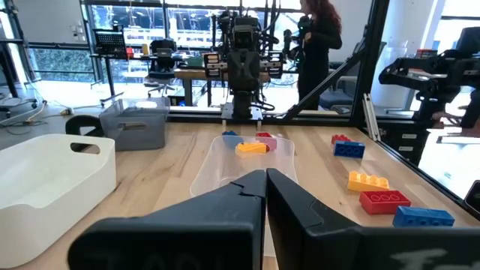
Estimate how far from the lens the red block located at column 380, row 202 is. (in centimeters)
37.4 cm
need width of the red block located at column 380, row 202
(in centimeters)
3.5 cm
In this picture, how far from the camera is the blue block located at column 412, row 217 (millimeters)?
334 mm
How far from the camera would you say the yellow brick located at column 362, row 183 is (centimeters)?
43.1 cm
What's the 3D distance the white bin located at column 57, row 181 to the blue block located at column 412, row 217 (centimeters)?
56.3 cm
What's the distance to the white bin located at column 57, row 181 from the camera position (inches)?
16.3 in
